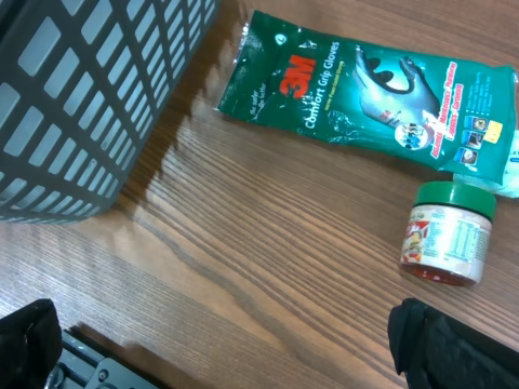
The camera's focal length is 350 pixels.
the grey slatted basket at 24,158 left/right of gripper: left
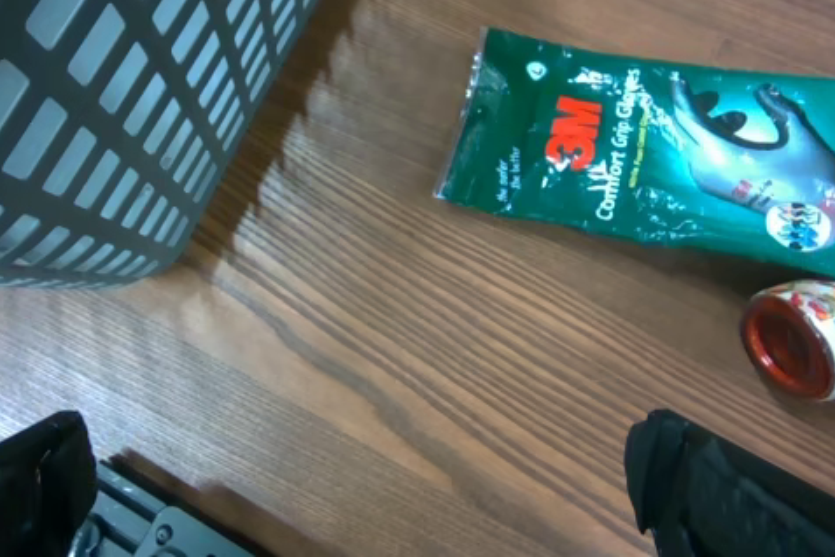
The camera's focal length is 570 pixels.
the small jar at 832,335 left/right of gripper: right
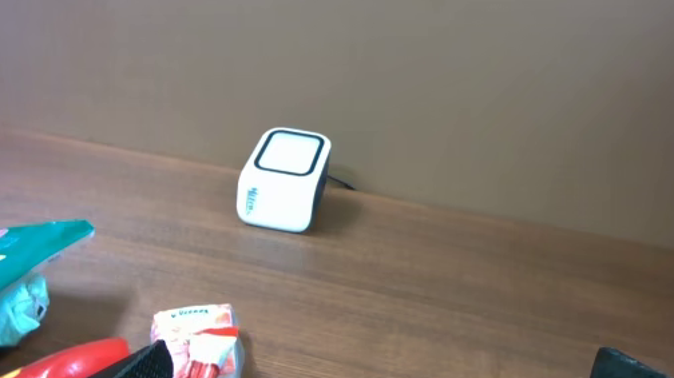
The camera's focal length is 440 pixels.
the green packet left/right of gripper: left
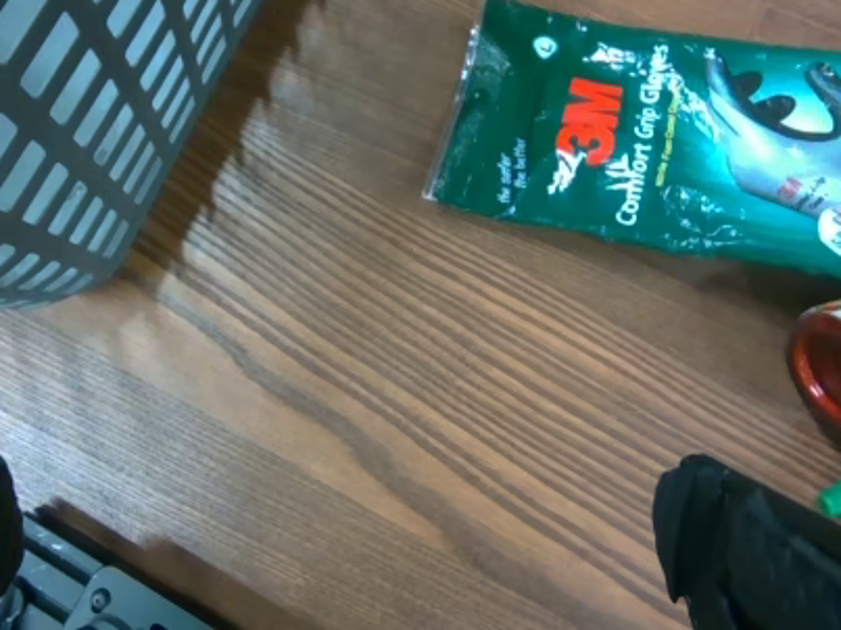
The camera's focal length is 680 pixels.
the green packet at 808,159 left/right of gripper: right
